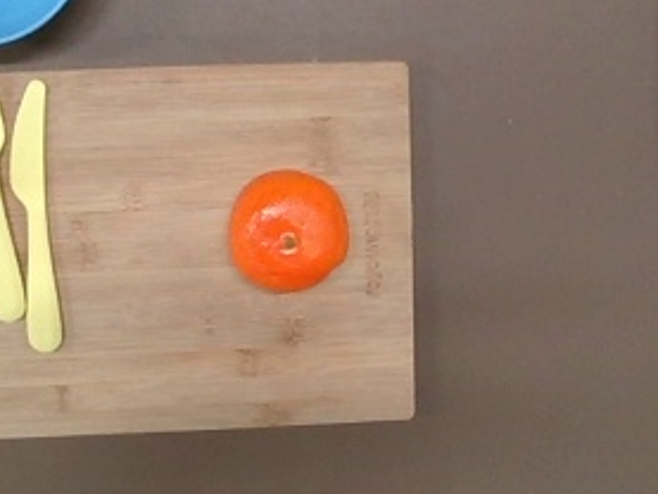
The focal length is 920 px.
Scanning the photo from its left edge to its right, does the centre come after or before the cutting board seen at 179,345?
After

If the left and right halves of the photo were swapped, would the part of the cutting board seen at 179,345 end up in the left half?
No

